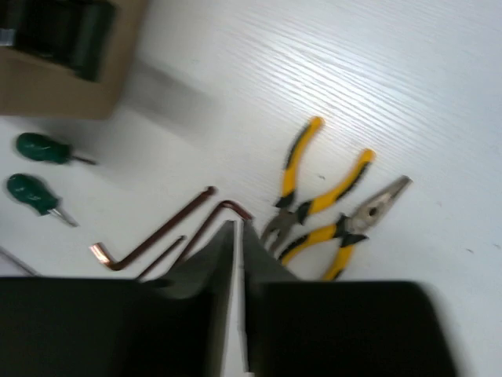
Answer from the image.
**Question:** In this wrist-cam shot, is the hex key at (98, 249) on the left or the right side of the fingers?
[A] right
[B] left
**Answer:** [B]

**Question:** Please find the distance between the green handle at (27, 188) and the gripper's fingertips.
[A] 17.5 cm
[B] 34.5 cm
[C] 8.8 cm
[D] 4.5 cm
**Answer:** [B]

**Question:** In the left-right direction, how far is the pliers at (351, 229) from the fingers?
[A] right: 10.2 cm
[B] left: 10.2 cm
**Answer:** [A]

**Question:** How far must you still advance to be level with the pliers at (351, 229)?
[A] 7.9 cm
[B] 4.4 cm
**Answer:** [A]

